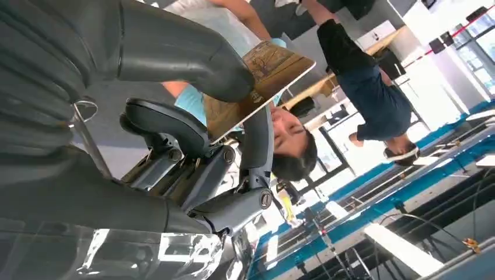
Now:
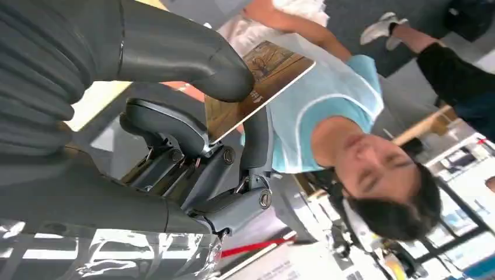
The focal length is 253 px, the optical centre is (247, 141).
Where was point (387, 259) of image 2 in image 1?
[280, 192]
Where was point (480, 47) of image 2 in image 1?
[362, 26]
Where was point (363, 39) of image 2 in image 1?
[278, 3]
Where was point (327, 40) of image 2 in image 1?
[251, 18]
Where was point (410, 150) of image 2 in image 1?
[304, 106]
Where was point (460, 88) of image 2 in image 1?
[343, 62]
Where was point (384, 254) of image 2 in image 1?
[278, 190]
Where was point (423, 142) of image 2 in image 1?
[314, 101]
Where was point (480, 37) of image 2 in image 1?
[363, 16]
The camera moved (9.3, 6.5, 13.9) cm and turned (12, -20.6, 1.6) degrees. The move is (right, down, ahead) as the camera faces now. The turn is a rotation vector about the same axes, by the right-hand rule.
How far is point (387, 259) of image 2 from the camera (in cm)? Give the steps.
Match in image 1: (280, 192)
Lens distortion: small
Without the rotation = (280, 192) rotated by (-12, 20.6, -1.6) degrees = (391, 259)
Shift in x = 391 - 387 = 4 px, too small to triangulate
Depth: about 152.8 cm
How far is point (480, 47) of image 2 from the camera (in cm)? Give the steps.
Match in image 1: (362, 26)
Lens distortion: small
Without the rotation = (362, 26) rotated by (-12, 20.6, -1.6) degrees = (479, 59)
Shift in y = 59 - 47 = 12 px
Pixels from centre = 59 - 141 = -82 px
Depth = (focal length * move down - pixels from centre * move ahead) / shift = (253 * 6.5 - (-82) * 13.9) / 12 = (1644.5 - (-1139.8)) / 12 = 2784.3 / 12 = 232.0 cm
